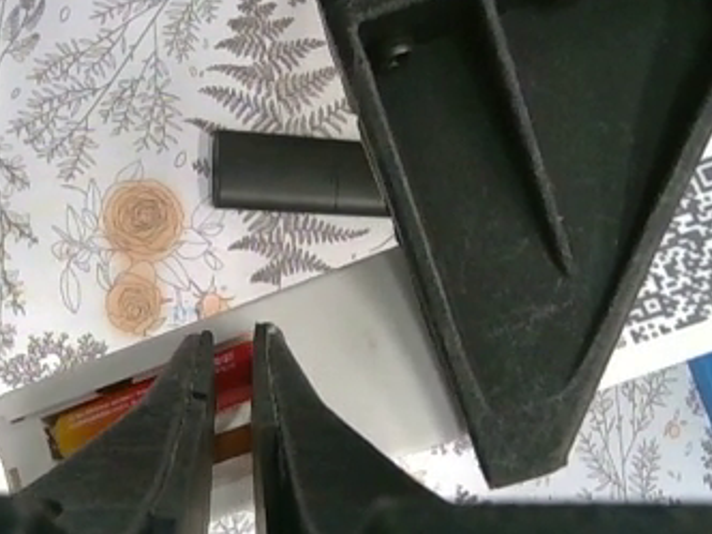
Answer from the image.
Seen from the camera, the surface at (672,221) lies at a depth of 14 cm.
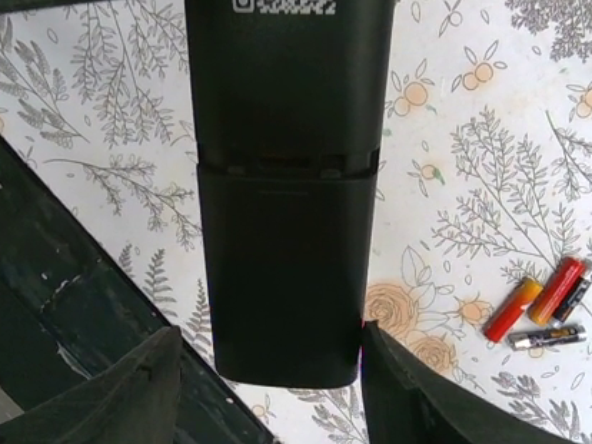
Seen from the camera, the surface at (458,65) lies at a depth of 31 cm.
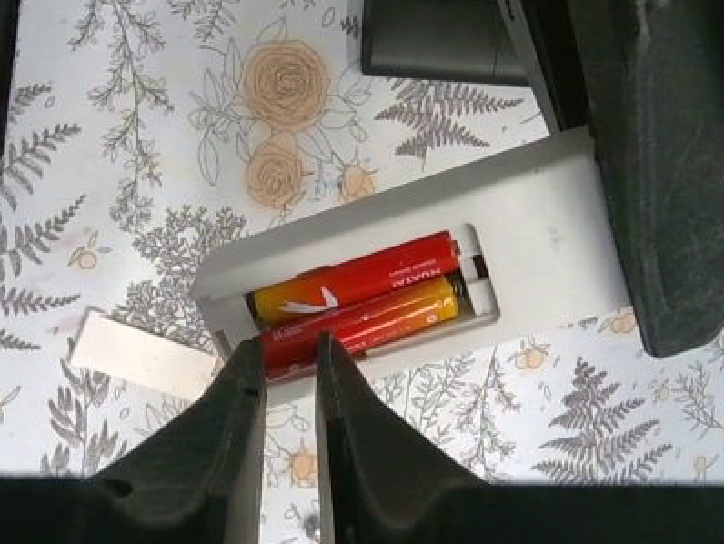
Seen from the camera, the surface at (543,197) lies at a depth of 14 cm.
